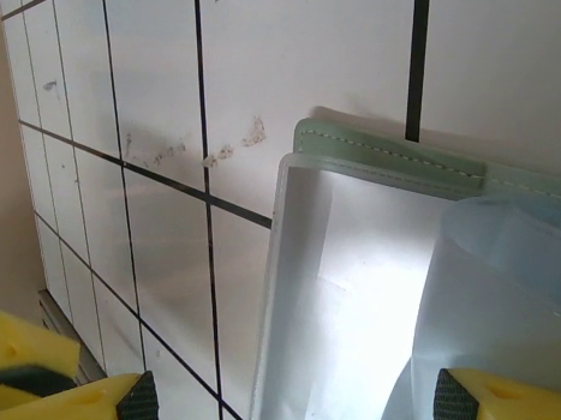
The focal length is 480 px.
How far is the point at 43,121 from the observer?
16.27 inches

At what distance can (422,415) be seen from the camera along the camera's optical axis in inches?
4.19

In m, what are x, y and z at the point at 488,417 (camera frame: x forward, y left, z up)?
(0.069, -0.031, -0.031)

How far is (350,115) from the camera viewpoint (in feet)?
0.411

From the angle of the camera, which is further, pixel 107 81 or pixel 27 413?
pixel 107 81

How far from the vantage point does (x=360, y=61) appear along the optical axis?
0.119 m

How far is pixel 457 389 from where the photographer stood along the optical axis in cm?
8.0

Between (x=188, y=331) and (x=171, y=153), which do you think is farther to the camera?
(x=188, y=331)

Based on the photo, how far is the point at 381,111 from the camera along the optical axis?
116 mm

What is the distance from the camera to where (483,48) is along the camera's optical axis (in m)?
0.093

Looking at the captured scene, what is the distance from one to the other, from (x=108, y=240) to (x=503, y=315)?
284 mm

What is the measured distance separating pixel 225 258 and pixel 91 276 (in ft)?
0.762

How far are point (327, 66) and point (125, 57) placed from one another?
0.148 m

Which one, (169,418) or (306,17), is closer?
(306,17)

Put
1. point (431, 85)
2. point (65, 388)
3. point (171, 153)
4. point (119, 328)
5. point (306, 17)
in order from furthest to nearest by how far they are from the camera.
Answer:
1. point (119, 328)
2. point (171, 153)
3. point (65, 388)
4. point (306, 17)
5. point (431, 85)

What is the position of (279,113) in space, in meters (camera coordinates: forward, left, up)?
(0.149, 0.000, 0.030)

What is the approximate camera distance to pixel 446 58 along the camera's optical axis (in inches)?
3.94

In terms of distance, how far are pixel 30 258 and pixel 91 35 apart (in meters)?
0.425

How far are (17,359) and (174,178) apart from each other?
3.98 inches

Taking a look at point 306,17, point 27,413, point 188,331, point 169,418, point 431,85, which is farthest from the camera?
point 169,418

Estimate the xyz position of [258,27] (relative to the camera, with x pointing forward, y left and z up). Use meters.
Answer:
(0.149, 0.007, 0.057)

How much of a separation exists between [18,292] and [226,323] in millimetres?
517

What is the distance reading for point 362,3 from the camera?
0.378 feet
